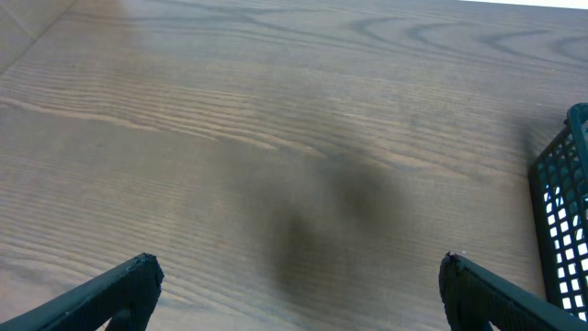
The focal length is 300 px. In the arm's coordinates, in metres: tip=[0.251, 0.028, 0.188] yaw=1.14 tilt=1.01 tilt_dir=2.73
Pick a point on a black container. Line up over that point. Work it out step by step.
Black container: pixel (558, 170)
Where the gripper would land: (302, 320)
Gap right in the picture ≈ 0.239 m
Gap up in the picture ≈ 0.121 m
Picture right, in the arm's axes = (cos(yaw), sin(yaw)) = (cos(1.14), sin(1.14)) = (0.418, 0.909)
Picture up, in the arm's axes = (-sin(yaw), cos(yaw)) = (-0.909, 0.418)
Move = gap right · picture right + gap up · picture up = 0.239 · (0.418, 0.909) + 0.121 · (-0.909, 0.418) = (-0.010, 0.268) m
New position = tip + move = (0.251, 0.028) + (-0.010, 0.268) = (0.241, 0.296) m
Length of the move = √((-0.010)² + 0.268²) = 0.268 m
Lined up to begin with (within 0.02 m)? 0.268 ≥ 0.02, so no
